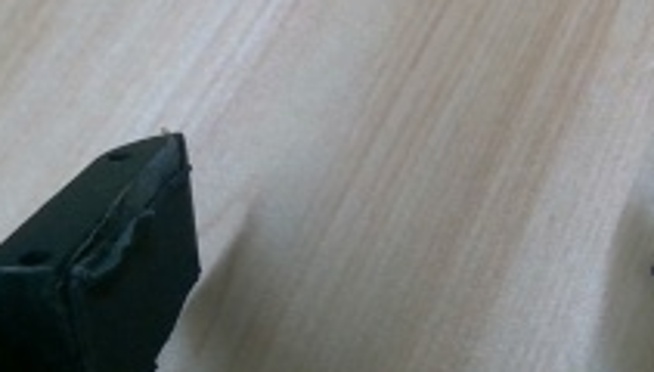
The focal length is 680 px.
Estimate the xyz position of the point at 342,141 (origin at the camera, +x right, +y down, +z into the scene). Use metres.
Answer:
(0.003, -0.007, 0.113)

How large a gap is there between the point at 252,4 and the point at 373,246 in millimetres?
51

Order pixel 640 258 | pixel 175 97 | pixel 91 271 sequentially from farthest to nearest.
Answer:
1. pixel 175 97
2. pixel 640 258
3. pixel 91 271

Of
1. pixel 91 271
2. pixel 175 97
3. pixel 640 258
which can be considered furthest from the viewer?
pixel 175 97

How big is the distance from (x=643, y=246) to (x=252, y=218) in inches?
2.43

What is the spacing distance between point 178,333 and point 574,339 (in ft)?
0.196

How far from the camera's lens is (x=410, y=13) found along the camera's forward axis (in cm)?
12.1

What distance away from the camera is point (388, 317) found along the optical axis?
0.101m

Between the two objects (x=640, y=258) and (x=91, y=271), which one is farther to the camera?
(x=640, y=258)

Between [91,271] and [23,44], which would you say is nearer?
[91,271]

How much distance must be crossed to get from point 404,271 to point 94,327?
4.9cm

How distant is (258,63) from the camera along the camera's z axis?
12.1 cm

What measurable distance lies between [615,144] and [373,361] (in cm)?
5.3

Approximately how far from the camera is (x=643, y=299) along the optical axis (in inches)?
3.83

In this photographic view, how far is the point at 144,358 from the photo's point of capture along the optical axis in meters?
0.080

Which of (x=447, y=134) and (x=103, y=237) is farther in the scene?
(x=447, y=134)

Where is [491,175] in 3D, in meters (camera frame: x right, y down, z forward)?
(0.027, -0.002, 0.108)

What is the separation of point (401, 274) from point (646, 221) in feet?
0.130

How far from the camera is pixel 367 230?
0.107 meters

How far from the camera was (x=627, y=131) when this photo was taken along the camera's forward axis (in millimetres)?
107

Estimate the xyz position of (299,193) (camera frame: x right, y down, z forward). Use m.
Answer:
(-0.004, 0.001, 0.111)

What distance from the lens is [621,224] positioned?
0.334ft

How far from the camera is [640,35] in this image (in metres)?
0.113
